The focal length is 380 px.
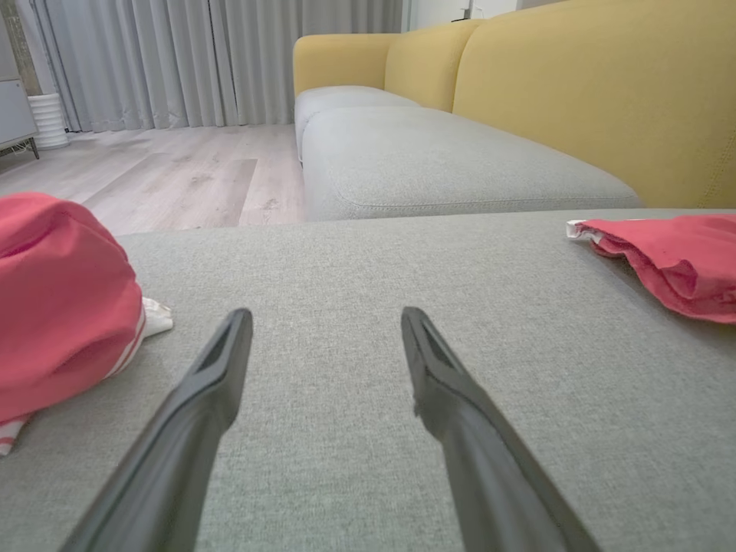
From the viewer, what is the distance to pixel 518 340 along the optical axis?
0.236 m

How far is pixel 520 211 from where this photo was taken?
643 millimetres

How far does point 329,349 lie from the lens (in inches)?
8.80

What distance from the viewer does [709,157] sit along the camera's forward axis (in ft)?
2.107

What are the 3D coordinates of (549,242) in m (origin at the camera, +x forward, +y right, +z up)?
(0.362, 0.164, 0.030)

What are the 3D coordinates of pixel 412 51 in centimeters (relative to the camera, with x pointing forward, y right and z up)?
(199.2, 22.6, 115.6)

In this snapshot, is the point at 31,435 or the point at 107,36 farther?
the point at 107,36

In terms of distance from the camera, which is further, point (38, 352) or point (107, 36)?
point (107, 36)

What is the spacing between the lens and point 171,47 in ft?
9.797

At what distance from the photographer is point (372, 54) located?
2.525 meters

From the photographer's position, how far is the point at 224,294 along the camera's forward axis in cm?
27.1

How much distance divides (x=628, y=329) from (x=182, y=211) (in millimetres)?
1543

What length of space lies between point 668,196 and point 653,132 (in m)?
0.124

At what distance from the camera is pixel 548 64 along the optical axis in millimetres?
1004

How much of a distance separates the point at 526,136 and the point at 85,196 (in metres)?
1.812

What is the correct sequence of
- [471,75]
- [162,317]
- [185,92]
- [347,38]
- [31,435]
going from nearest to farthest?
[31,435], [162,317], [471,75], [347,38], [185,92]

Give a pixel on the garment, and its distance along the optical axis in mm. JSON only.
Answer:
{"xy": [710, 257], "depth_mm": 247}

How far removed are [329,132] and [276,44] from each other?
8.787ft
